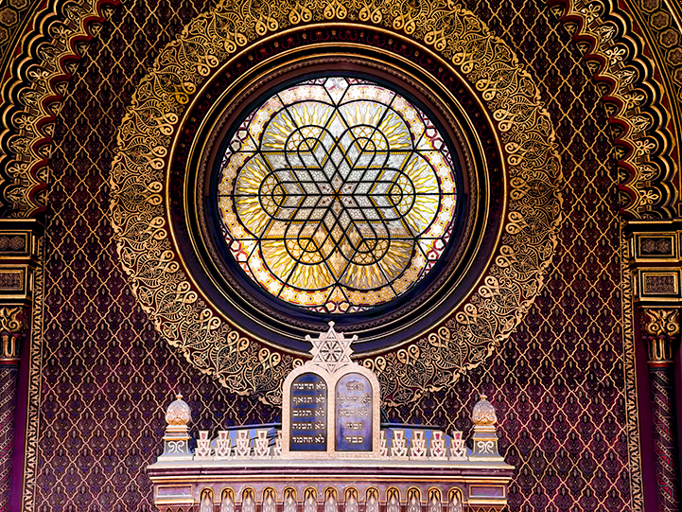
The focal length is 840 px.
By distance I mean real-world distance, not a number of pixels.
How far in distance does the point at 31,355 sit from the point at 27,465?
88 centimetres

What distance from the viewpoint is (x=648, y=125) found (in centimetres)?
680

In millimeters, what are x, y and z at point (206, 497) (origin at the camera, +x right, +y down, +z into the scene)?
(-935, 1679, 5839)

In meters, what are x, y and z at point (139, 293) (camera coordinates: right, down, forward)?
(-1.69, 0.32, 7.03)

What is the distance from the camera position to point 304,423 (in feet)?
19.5

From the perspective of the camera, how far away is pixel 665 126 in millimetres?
6736

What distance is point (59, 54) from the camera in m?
6.97

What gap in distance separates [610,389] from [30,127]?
517 cm

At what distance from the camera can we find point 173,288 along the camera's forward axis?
23.2 ft

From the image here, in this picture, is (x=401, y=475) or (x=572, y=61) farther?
(x=572, y=61)

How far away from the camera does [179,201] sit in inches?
285

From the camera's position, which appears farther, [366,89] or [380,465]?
[366,89]

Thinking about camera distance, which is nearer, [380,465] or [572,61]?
[380,465]

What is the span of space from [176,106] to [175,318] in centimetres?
183

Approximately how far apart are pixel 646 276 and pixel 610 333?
0.55 metres

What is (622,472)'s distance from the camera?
6642 millimetres

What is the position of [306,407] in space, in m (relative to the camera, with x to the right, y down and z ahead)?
(-0.25, 1.08, 5.98)

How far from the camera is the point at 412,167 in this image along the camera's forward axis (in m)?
7.42

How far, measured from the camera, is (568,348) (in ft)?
22.5

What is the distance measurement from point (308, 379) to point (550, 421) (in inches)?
82.7

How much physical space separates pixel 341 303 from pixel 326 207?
2.79ft
